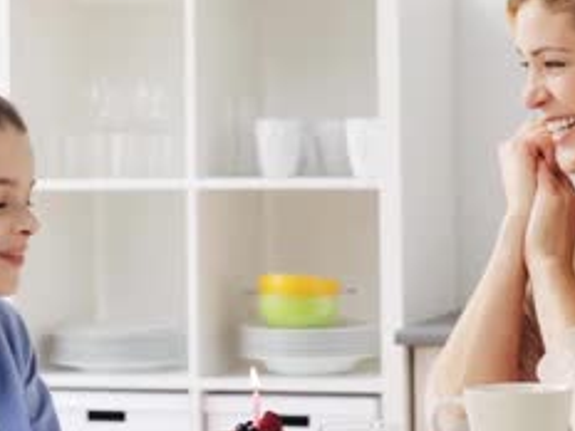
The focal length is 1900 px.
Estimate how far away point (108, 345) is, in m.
3.90
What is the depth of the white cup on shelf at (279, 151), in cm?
384.0
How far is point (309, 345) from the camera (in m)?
3.79
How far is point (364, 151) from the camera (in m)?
3.76
